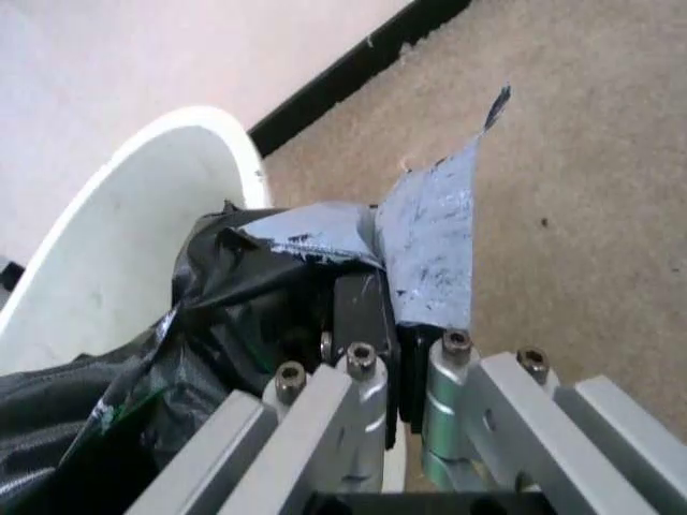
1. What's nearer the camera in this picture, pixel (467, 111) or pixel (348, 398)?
Pixel (348, 398).
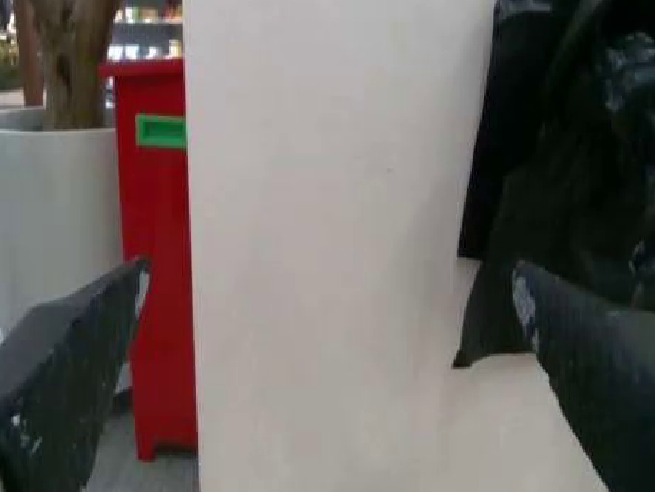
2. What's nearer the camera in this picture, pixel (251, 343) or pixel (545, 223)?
Pixel (545, 223).
